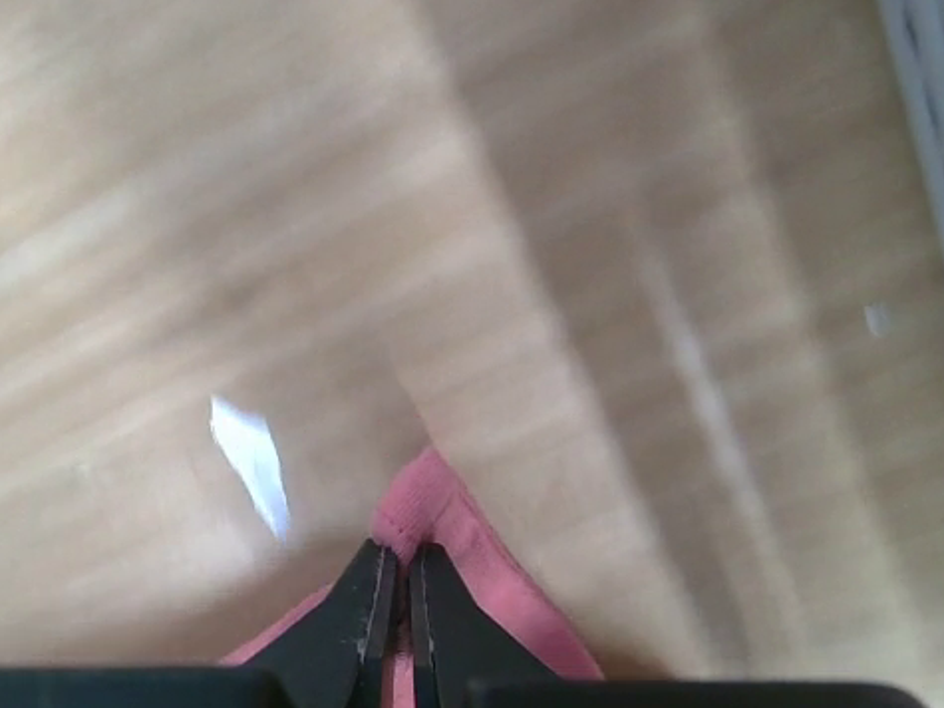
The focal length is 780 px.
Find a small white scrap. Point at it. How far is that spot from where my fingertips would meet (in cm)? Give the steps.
Where the fingertips would meet: at (401, 559), depth ≈ 14.9 cm
Small white scrap: at (243, 436), depth ≈ 15.5 cm
Ahead = object depth − fingertip depth = 15.5 − 14.9 = 0.6 cm
Right of the fingertips ≈ -3.2 cm
Down from the fingertips ≈ -2.4 cm
Straight-line distance = √(ahead² + right² + down²) = √(0.6² + (-3.2)² + (-2.4)²) = 4.0 cm
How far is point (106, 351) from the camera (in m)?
0.150
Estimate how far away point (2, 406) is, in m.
0.155
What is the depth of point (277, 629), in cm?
16.5
